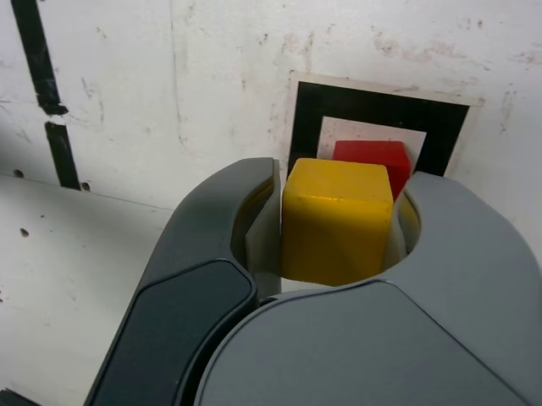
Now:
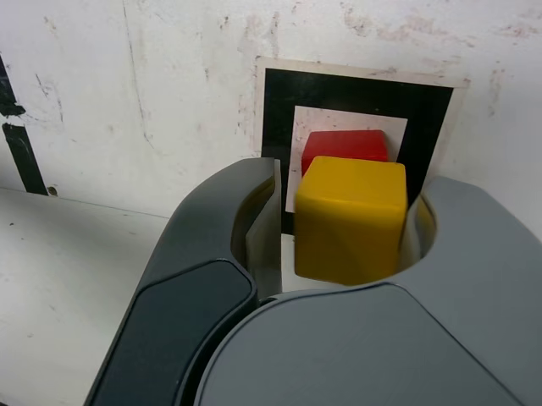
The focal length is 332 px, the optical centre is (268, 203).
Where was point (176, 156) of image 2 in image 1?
[208, 158]
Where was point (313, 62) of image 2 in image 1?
[343, 77]
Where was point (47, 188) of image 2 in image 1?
[81, 183]
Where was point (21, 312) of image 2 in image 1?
[42, 302]
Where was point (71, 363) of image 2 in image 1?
[86, 353]
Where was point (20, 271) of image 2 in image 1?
[46, 261]
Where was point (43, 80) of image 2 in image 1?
[88, 84]
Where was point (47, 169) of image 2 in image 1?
[83, 166]
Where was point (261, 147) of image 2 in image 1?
[289, 153]
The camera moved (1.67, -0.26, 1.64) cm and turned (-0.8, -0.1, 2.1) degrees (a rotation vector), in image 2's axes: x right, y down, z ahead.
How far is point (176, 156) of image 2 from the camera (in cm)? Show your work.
Match in image 1: (208, 158)
Lens distortion: small
Corrected for the turn = (208, 158) rotated by (0.8, 0.1, -2.1) degrees = (207, 156)
Disparity in x = 207 − 176 = 31 px
Pixels from centre = 207 − 268 = -61 px
Depth = (focal length × move right − pixels from centre × move ahead) / disparity = (332 × 1.67 − (-61) × 1.64) / 31 = (554.44 − (-100.04)) / 31 = 654.48 / 31 = 21.1 cm
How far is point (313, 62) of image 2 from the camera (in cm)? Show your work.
Match in image 1: (343, 77)
Lens distortion: small
Corrected for the turn = (343, 77) rotated by (0.8, 0.1, -2.1) degrees = (339, 69)
Disparity in x = 339 − 313 = 26 px
Pixels from centre = 339 − 268 = 71 px
Depth = (focal length × move right − pixels from centre × move ahead) / disparity = (332 × 1.67 − 71 × 1.64) / 26 = (554.44 − 116.44) / 26 = 438 / 26 = 16.8 cm
